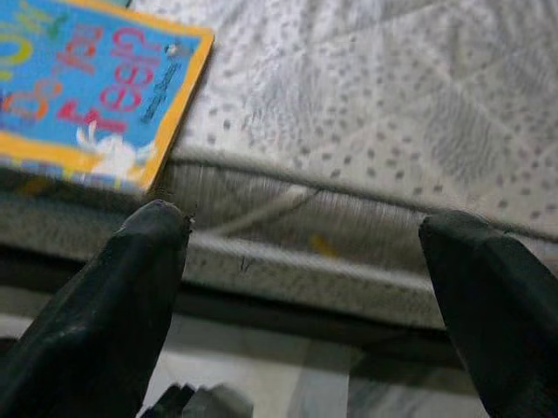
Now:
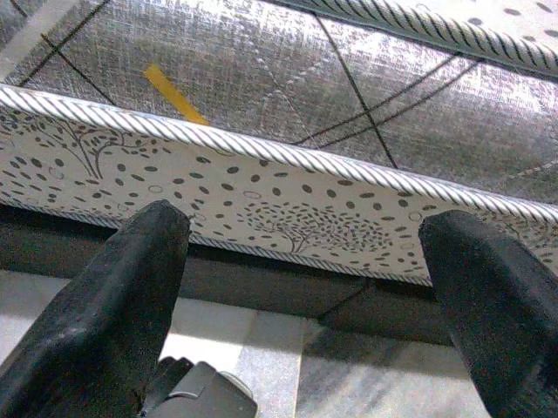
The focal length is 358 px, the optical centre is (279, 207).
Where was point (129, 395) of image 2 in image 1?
on the gripper
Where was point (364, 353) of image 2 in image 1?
[400, 375]
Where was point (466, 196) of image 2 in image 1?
hidden
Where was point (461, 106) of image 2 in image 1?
hidden
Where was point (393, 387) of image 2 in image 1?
[423, 403]
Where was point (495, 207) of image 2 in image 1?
hidden
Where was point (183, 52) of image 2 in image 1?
[334, 229]
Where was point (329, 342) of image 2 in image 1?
[370, 365]
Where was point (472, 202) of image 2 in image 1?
hidden
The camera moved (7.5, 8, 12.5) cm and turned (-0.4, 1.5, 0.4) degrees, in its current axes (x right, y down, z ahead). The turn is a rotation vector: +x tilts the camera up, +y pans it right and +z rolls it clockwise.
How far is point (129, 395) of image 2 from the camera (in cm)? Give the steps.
In image 1: it moves with the camera, so can't triangulate
Estimated depth ≈ 6.7 cm
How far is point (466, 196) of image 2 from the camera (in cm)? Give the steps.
In image 1: hidden, so can't triangulate
Estimated depth ≈ 18.3 cm
